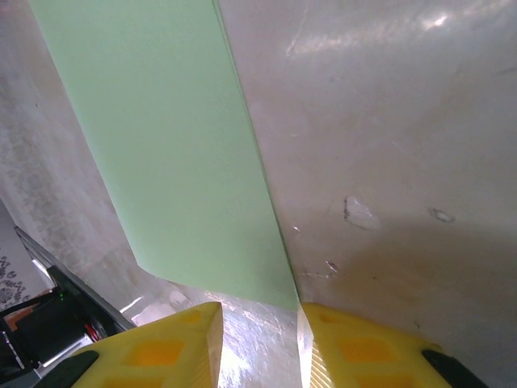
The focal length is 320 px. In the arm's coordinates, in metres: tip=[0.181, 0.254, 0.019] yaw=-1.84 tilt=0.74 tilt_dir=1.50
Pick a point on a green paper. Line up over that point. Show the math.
Green paper: at (146, 69)
Spot straight below the gripper: (281, 297)
Offset right in the image ≈ -0.053 m
Offset up in the image ≈ 0.061 m
Image right, in the arm's axes = (cos(yaw), sin(yaw)) = (cos(-1.84), sin(-1.84)) = (-0.266, -0.964)
Image up, in the arm's axes = (-sin(yaw), cos(yaw)) = (0.964, -0.266)
Move = offset right × image right + offset up × image up = -0.053 × (-0.266, -0.964) + 0.061 × (0.964, -0.266) = (0.073, 0.035) m
Target = tip + move = (0.181, 0.254) + (0.073, 0.035) = (0.254, 0.289) m
Distance to move = √(0.073² + 0.035²) = 0.081 m
Already lined up (within 0.02 m)? 0.081 ≥ 0.02, so no
